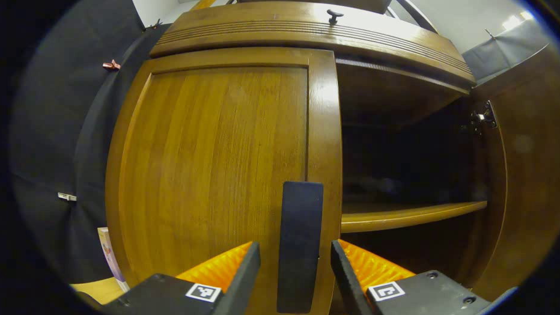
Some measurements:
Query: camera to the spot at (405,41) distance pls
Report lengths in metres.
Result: Roughly 0.205 metres.
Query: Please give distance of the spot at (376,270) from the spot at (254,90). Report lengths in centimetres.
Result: Close to 20.7 centimetres.
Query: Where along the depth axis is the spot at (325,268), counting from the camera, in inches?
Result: 5.7 inches or so.
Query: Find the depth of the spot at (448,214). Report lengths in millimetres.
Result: The camera is 173 millimetres from the spot at (448,214).
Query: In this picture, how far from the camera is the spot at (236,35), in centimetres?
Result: Estimated at 20.6 centimetres.
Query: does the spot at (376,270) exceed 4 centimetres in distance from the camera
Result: Yes.
